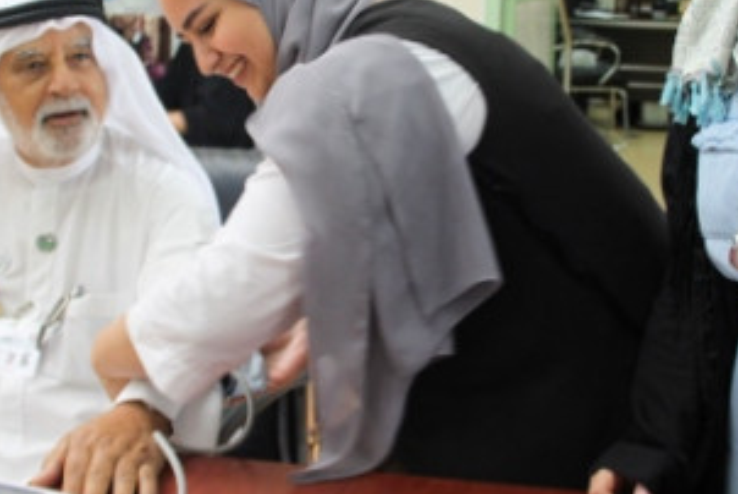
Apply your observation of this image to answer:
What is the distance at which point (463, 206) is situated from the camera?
4.14 feet

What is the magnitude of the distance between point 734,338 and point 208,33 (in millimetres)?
771

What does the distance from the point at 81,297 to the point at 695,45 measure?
3.49ft

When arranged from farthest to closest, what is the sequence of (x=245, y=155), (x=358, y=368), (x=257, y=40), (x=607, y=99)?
(x=607, y=99) → (x=245, y=155) → (x=257, y=40) → (x=358, y=368)

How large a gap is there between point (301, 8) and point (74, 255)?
744mm

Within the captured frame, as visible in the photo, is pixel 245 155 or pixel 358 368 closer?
pixel 358 368

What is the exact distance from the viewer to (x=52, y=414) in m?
1.99

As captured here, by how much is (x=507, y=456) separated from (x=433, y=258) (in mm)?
313

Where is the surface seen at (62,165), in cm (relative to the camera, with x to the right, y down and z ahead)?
(-53, -14, 212)

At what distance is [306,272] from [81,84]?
98 cm

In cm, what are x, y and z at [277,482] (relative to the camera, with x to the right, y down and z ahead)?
(-10, 27, 143)

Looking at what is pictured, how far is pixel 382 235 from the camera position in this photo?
4.10ft

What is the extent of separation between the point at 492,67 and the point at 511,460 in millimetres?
463

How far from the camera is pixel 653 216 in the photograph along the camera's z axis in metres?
1.51

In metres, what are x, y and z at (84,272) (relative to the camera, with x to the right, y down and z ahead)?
(-0.48, 0.04, 2.08)

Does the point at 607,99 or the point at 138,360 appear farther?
the point at 607,99

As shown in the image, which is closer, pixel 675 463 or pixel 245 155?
pixel 675 463

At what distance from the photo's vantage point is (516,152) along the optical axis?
4.39 ft

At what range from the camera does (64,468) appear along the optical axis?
1444mm

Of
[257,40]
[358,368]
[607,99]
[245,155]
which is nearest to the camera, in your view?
[358,368]

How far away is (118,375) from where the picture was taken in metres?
1.50

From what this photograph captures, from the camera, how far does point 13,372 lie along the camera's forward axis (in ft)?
6.50

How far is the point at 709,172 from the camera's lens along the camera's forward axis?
4.73ft
